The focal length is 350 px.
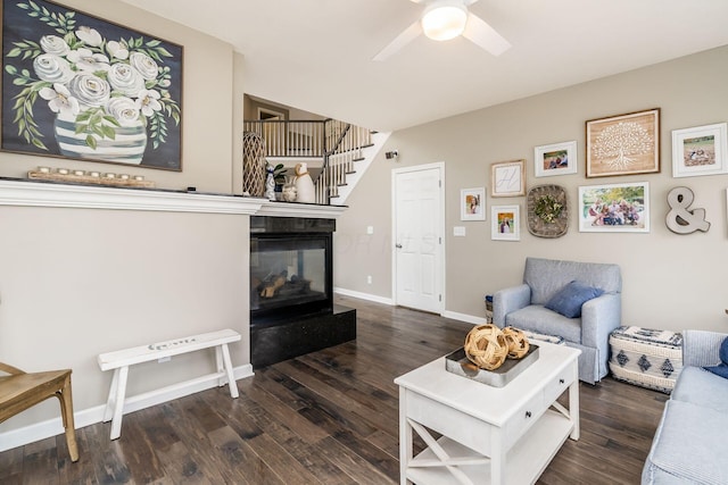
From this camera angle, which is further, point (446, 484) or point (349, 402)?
point (349, 402)

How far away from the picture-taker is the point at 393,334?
3895mm

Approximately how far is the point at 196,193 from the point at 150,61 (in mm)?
915

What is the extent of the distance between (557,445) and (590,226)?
234cm

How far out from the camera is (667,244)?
9.76 feet

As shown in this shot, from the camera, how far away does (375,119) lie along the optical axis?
4.64 m

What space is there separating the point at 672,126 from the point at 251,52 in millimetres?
3535

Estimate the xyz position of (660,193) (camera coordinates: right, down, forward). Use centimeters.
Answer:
(252, -42, 300)

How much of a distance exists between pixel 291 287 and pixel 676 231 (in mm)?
3335

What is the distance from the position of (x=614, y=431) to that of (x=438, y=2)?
262 cm

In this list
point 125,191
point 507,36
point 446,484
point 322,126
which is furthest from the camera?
point 322,126

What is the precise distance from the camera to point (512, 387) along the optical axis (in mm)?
1466

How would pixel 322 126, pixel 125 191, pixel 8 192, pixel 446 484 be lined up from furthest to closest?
pixel 322 126 > pixel 125 191 > pixel 8 192 > pixel 446 484

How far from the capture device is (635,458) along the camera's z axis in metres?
1.78

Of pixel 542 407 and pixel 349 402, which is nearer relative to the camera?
pixel 542 407

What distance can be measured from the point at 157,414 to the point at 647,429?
2.94 metres

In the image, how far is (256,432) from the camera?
2004 millimetres

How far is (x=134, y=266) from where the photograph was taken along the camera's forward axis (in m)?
2.23

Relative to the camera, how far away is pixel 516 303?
3.29 metres

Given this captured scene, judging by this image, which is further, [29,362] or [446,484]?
[29,362]

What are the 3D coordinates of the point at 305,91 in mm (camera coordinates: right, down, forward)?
(-613, -1584, 3684)

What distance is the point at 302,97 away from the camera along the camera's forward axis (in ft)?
12.6

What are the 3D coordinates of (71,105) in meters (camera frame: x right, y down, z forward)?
(-1.71, -0.80, 2.05)
